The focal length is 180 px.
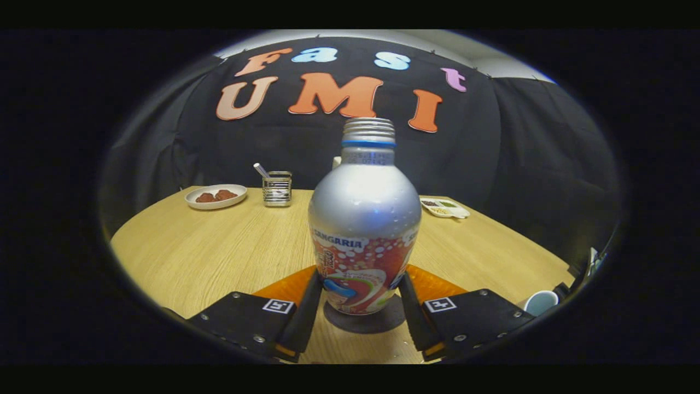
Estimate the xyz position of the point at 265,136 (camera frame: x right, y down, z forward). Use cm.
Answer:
(-37.2, -32.6, 63.6)

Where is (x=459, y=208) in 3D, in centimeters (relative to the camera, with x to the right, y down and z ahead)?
(37.7, 1.6, 56.4)

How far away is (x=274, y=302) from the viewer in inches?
2.95

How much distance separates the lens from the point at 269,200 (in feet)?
1.366

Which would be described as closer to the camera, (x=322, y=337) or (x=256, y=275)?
(x=322, y=337)

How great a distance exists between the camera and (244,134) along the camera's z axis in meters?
0.622

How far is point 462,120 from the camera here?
626 millimetres

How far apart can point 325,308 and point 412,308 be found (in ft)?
0.405

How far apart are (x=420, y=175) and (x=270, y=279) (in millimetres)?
717

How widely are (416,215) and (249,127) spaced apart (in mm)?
810

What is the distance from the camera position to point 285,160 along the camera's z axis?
68.5 centimetres

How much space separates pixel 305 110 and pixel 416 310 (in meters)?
0.761

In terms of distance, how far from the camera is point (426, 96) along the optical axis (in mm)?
593

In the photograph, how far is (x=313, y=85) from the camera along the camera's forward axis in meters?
0.563

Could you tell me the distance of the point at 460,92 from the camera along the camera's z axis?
1.870 feet

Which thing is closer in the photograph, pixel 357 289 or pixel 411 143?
pixel 357 289

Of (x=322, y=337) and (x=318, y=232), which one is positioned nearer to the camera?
(x=318, y=232)

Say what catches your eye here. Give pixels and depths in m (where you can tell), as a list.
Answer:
- small divided dish [445,208]: 0.544 m
- cup [541,302]
- dark round coaster [365,321]: 0.147 m
- plate [216,196]: 0.412 m
- wire holder [276,189]
- wooden desk [219,246]: 0.235 m
